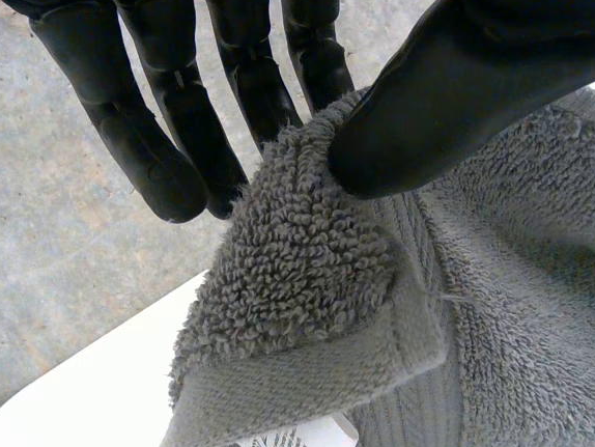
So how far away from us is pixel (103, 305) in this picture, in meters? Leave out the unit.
0.564
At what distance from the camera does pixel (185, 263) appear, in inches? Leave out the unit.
23.4
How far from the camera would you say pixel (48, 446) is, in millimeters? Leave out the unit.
407
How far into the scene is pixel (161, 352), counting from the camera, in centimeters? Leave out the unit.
46.2
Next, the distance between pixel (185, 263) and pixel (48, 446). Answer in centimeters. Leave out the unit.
26.5
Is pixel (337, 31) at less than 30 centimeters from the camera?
no
